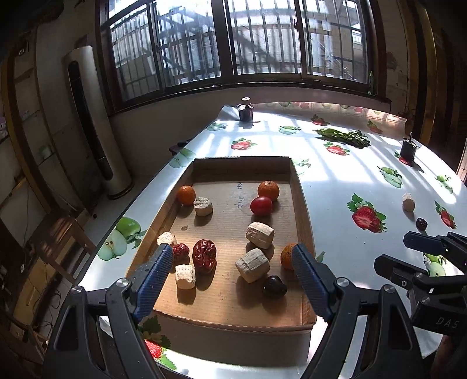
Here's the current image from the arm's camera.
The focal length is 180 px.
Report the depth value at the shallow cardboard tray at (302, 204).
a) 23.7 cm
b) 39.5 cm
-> a) 23.7 cm
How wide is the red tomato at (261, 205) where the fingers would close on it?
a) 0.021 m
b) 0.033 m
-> b) 0.033 m
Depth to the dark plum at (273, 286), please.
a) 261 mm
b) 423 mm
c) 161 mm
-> c) 161 mm
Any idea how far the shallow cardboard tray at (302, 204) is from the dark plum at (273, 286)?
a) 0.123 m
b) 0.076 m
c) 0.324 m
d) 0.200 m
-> a) 0.123 m
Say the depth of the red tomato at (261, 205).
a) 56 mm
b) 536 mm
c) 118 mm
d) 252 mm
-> d) 252 mm
